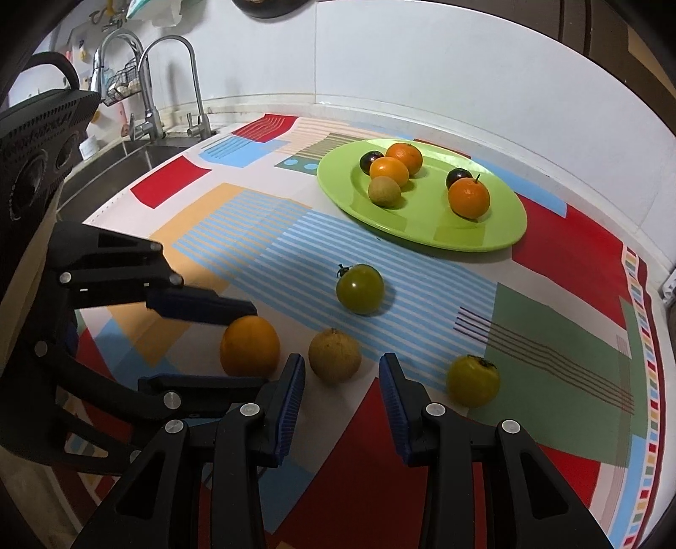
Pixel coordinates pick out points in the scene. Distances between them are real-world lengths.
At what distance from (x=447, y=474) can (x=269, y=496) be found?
87 mm

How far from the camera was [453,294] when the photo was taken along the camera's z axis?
0.17 meters

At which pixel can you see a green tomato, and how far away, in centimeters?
(359, 289), 14.1 centimeters

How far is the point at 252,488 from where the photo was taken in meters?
0.05

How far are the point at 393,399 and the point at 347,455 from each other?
4.5 centimetres

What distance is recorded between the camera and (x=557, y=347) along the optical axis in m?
0.14

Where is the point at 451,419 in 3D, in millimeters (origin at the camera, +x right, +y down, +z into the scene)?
(35, 41, 70)

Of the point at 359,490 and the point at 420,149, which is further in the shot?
the point at 420,149

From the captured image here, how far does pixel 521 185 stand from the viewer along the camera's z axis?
10.60 inches

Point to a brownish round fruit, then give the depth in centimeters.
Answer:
(335, 355), 11.5 centimeters

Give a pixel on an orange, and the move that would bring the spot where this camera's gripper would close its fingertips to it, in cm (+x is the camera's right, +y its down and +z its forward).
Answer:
(248,346), offset (-4.4, -1.1, -1.7)

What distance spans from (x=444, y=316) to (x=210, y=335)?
14.6 cm

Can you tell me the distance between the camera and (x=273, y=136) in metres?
0.36

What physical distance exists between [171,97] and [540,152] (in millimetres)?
900

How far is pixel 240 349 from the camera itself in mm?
111

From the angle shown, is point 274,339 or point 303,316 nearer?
point 274,339

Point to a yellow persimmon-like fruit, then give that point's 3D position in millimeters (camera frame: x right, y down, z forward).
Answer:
(474,381), at (63, 43, 107)

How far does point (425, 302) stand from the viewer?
0.16 metres

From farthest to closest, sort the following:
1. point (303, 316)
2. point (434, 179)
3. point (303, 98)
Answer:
point (303, 98) → point (434, 179) → point (303, 316)

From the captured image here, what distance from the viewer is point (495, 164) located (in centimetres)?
28.6

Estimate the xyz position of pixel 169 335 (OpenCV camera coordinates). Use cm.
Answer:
(-11.1, 2.9, 13.9)
